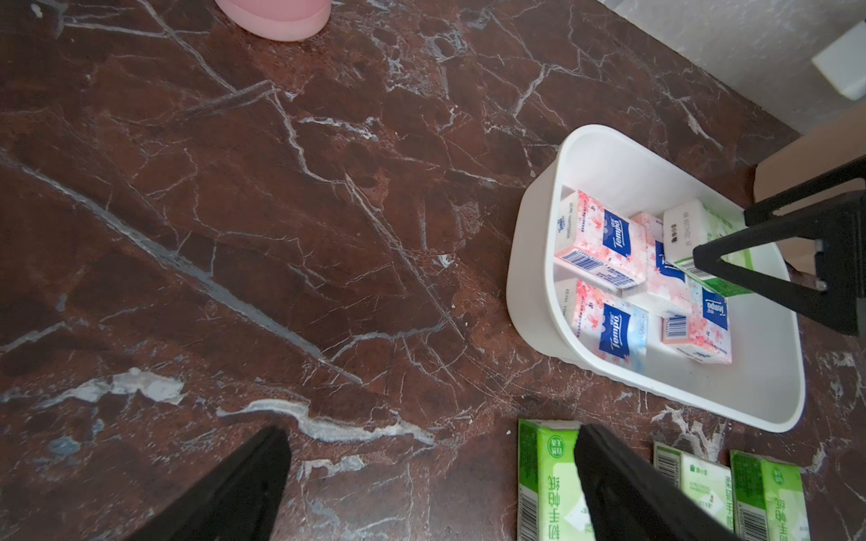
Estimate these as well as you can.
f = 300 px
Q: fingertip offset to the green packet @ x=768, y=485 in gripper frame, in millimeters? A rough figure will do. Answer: 281 mm to the right; 178 mm down; 86 mm forward
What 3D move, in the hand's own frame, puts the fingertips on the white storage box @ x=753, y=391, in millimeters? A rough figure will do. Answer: 260 mm to the right; 105 mm down; 113 mm forward
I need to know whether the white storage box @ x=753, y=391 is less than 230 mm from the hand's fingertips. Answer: no
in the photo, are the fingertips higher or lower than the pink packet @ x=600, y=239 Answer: lower
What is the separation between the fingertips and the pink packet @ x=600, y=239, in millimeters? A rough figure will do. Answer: 209 mm
